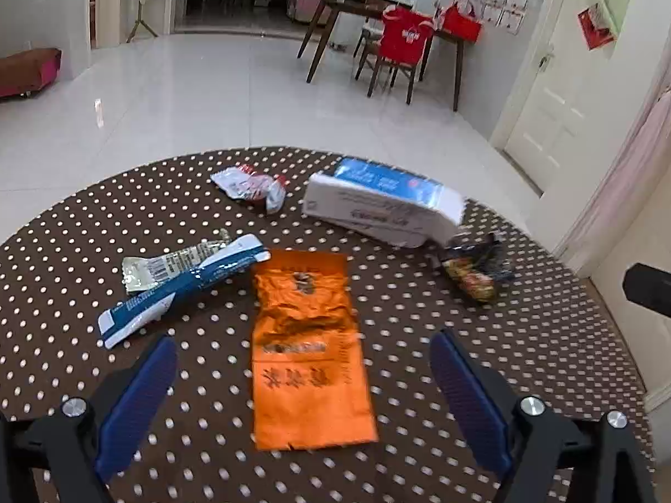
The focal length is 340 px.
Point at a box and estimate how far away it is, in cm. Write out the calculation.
Location: (398, 208)
Endpoints: (309, 180), (459, 226)
Apparent size = √((459 − 309)² + (226 − 180)²) = 157 px
Real size ≈ 10.9 cm
Depth = focal length × real size / apparent size = 340 × 10.9 / 157 = 23.6 cm
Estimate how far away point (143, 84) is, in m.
2.202
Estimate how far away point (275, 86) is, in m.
2.436
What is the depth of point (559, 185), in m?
1.459
